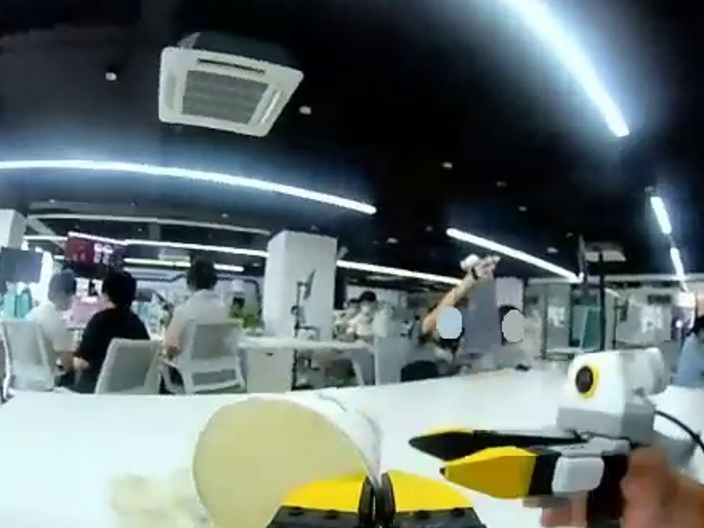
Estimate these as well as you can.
[INFO] depth to the surface at (523, 254): 4.98 meters
[INFO] depth to the surface at (271, 103): 2.32 meters
[INFO] depth to the surface at (286, 127): 2.89 meters
[INFO] depth to the surface at (114, 143): 2.86 meters
[INFO] depth to the surface at (517, 230): 4.62 meters
[INFO] depth to the surface at (291, 259): 4.96 meters
